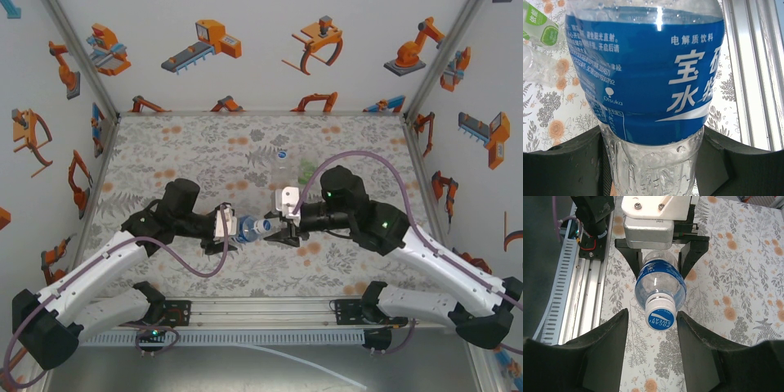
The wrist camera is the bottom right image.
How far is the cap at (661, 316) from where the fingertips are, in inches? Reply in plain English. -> Straight-line range from the fingertips to the cap at (661, 316): 0.3 in.
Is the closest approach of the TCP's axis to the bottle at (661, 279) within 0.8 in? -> yes
